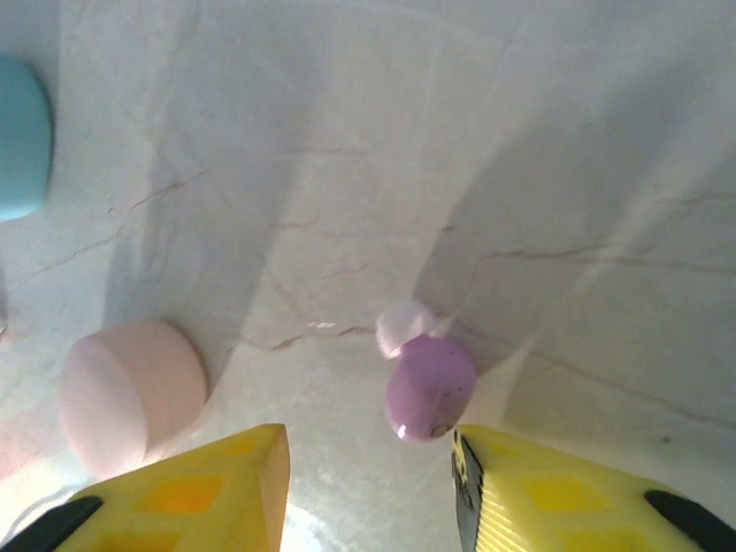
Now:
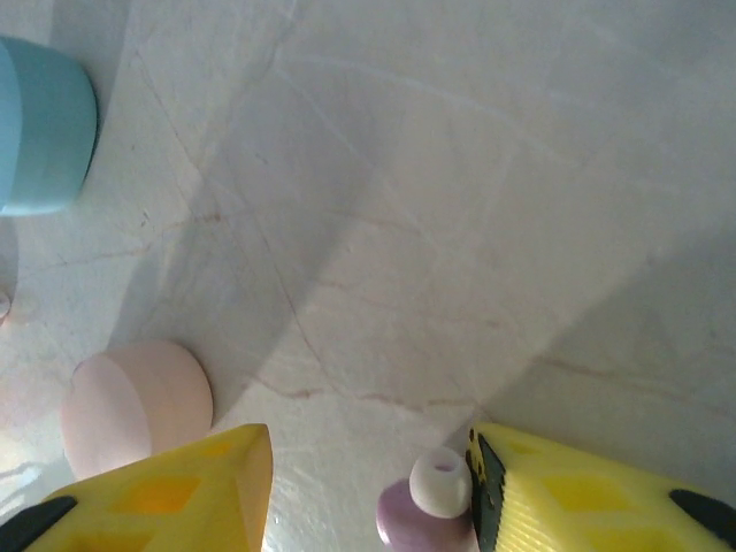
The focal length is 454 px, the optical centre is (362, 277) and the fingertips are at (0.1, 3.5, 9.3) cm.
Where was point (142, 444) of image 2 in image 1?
[138, 424]
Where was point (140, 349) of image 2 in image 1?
[126, 330]
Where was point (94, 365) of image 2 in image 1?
[81, 350]
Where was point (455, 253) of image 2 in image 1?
[402, 164]
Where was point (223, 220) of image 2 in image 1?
[182, 186]
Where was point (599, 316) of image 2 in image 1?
[548, 196]
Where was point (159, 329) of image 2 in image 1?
[142, 311]
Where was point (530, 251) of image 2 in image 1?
[472, 144]
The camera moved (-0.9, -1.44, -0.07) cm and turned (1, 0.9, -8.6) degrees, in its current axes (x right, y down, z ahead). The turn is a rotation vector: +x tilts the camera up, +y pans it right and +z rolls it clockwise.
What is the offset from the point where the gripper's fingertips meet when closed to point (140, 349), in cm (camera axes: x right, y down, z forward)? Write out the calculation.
Same point in image 1: (126, 330)
Lens distortion: small
Corrected for the turn = (126, 330) rotated by (-1, -0.9, 8.6) degrees = (111, 302)
Disparity in y = 302 - 349 = -47 px
Pixels from centre = 302 - 277 = 25 px
Depth = (focal length * move down - pixels from centre * move ahead) / disparity = (454 * (-1.44) - 25 * (-0.07)) / (-47) = (-653.76 - (-1.75)) / (-47) = -652.01 / (-47) = 13.9 cm
Right of the camera = (x - centre x) * depth / focal length = (140 - 362) * 13.9 / 454 = -6.8 cm
Down from the camera = (y - centre y) * depth / focal length = (349 - 277) * 13.9 / 454 = 2.2 cm
Offset = (right, down, depth) - fingertips = (-6.8, 2.2, 13.9) - (0.1, 3.5, 9.3) = (-6.9, -1.3, 4.6) cm
Between the fingers? no
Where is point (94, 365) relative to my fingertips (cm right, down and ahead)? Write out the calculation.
Same point in image 1: (81, 350)
Lens distortion: small
Corrected for the turn = (81, 350) rotated by (-1, -0.9, 8.6) degrees = (62, 315)
Disparity in y = 315 - 365 = -50 px
Pixels from centre = 315 - 277 = 38 px
Depth = (focal length * move down - pixels from centre * move ahead) / disparity = (454 * (-1.44) - 38 * (-0.07)) / (-50) = (-653.76 - (-2.66)) / (-50) = -651.1 / (-50) = 13.0 cm
Right of the camera = (x - centre x) * depth / focal length = (94 - 362) * 13.0 / 454 = -7.7 cm
Down from the camera = (y - centre y) * depth / focal length = (365 - 277) * 13.0 / 454 = 2.5 cm
Offset = (right, down, depth) - fingertips = (-7.7, 2.5, 13.0) - (0.1, 3.5, 9.3) = (-7.8, -1.0, 3.7) cm
Between the fingers? no
